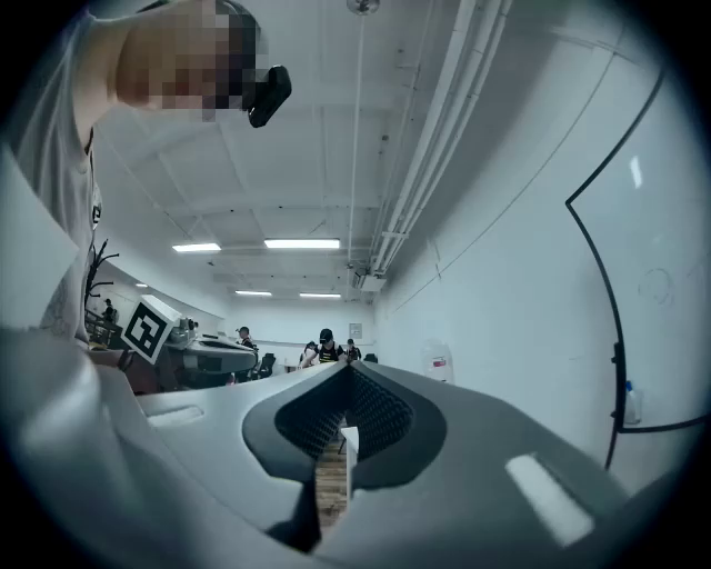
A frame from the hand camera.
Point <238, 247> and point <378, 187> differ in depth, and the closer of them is point <378, 187>.
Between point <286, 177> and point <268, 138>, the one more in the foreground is point <268, 138>.
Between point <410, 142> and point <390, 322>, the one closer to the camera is point <410, 142>.
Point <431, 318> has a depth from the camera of 210 centimeters.
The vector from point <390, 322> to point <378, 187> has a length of 296 centimeters.
